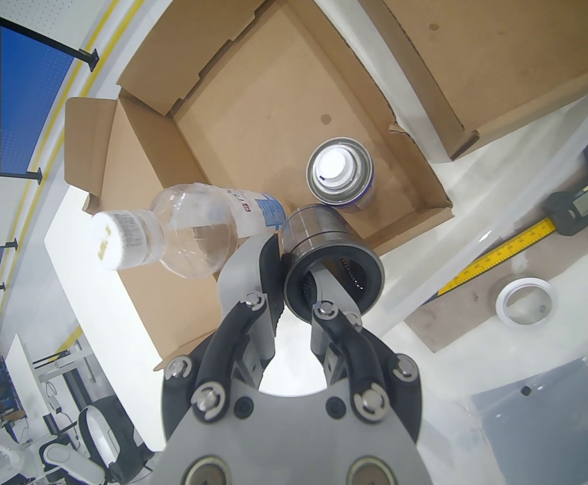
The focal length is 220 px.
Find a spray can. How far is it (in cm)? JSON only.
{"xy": [341, 178], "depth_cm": 12.8}
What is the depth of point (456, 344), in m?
0.214
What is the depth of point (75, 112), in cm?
24.7
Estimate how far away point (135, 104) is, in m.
0.262
